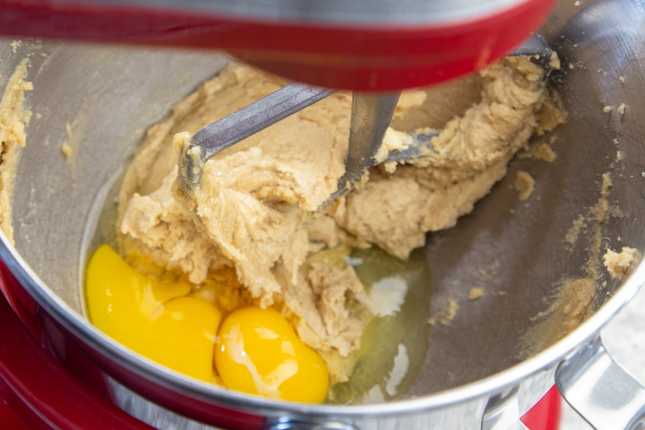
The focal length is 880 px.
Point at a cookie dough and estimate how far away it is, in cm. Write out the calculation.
Location: (306, 174)
Edges: (122, 242), (564, 119)
Apparent span = sqrt((564 - 122)^2 + (242 - 119)^2) = 459 px
Physical span: about 16.5 cm
Depth = focal length * physical span / apparent span = 880 * 16.5 / 459 = 31.6 cm
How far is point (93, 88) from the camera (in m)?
0.324
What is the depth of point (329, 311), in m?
0.323
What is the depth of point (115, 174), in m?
0.341
